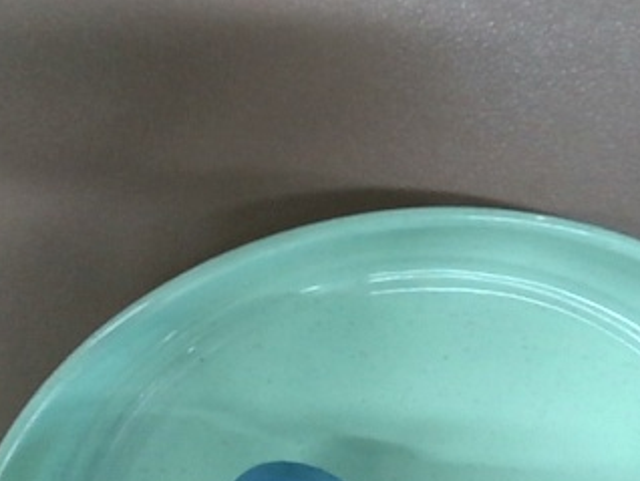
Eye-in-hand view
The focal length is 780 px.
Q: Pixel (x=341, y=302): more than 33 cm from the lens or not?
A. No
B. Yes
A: A.
